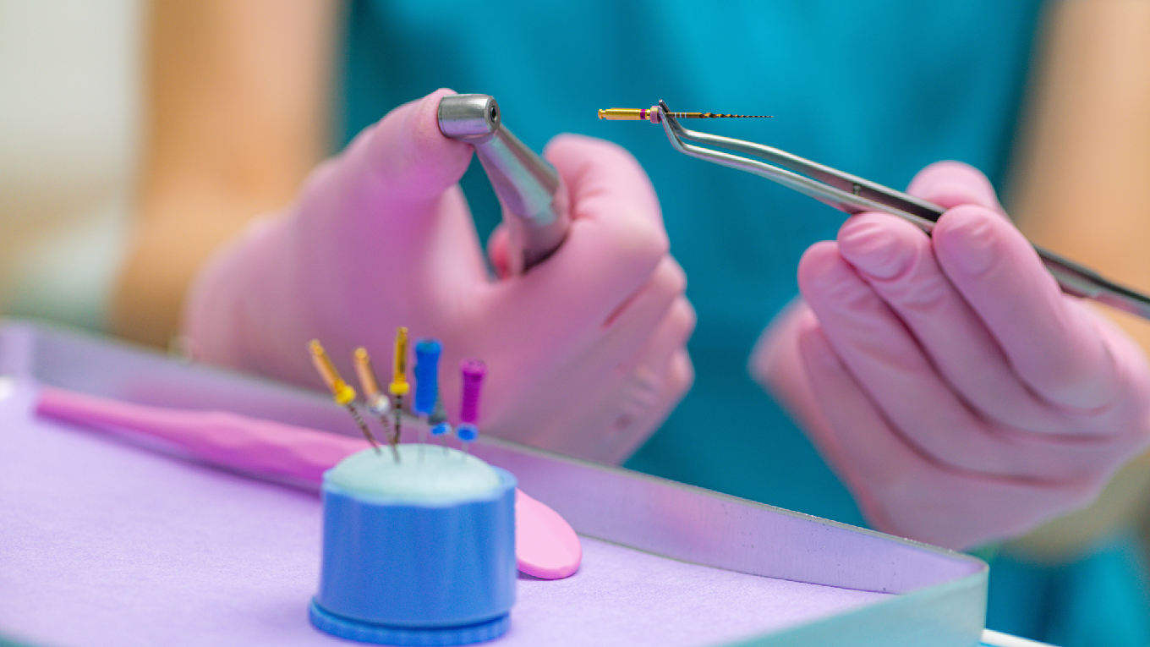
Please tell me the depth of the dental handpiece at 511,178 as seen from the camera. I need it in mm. ~290 millimeters
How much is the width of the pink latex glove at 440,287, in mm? ~82 millimeters
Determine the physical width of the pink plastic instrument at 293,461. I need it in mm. ~11 millimeters
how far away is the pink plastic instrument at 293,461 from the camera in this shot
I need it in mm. ~307 millimeters
